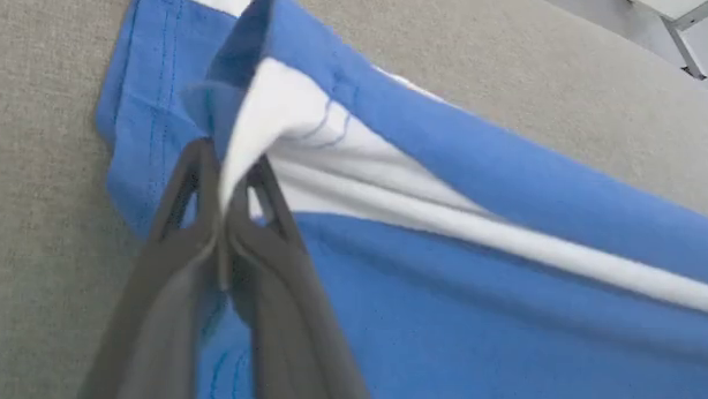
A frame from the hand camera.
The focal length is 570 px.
Where along the depth axis is the surface at (24, 300), counting from the camera? Roughly is fine.
About 0.16 meters
Where along the depth axis is the surface at (639, 17), counting from the camera? Roughly is fine.
About 1.68 meters
Where along the depth axis is the surface at (466, 76), counting from the camera? Roughly is fine.
About 0.37 meters
Where along the depth axis is the surface at (98, 303), counting from the camera? Roughly is fine.
About 0.17 meters
